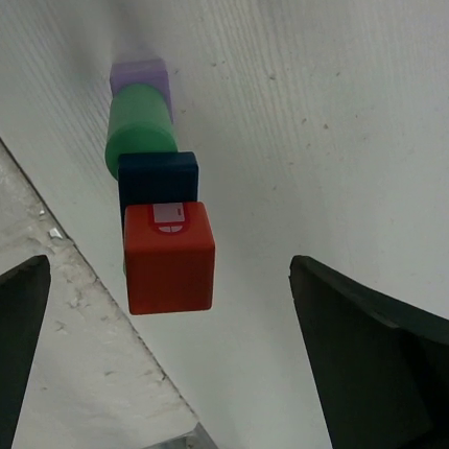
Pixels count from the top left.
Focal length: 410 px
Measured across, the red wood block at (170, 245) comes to 2.9 cm.
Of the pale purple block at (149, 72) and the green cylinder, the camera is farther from the pale purple block.
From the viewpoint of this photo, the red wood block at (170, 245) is 13.4 cm away.
